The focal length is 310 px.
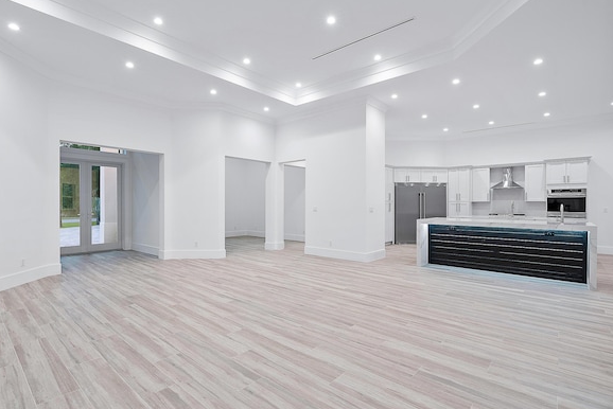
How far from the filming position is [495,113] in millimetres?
8048

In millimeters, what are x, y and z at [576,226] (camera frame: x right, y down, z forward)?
(3994, 328, 4777)

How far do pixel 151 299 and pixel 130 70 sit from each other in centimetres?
387

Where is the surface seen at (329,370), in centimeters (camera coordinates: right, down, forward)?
(16, 123, 227)

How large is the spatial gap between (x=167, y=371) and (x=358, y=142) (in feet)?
18.5

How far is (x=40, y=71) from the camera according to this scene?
496 centimetres

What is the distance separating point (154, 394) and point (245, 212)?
390 inches

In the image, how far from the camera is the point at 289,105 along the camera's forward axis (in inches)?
280

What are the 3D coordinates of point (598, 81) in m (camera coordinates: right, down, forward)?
(5.39, -2.28, 6.03)

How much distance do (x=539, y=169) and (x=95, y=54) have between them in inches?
412

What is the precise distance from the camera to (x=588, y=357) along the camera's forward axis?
100 inches

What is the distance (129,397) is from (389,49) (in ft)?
18.6

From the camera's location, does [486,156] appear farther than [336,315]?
Yes

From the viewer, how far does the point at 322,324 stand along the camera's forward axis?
3137 millimetres

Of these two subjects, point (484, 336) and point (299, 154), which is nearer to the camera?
point (484, 336)

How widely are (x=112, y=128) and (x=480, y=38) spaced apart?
642 cm

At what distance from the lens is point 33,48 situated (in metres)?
4.45

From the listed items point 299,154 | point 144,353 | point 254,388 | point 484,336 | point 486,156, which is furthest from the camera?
point 486,156

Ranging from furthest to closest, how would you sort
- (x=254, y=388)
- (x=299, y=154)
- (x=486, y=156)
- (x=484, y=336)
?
(x=486, y=156) > (x=299, y=154) > (x=484, y=336) > (x=254, y=388)

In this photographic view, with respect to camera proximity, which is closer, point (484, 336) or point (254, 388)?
point (254, 388)

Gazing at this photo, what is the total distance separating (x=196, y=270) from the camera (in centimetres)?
560

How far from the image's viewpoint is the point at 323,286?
4621 millimetres

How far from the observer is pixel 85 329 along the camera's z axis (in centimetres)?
292
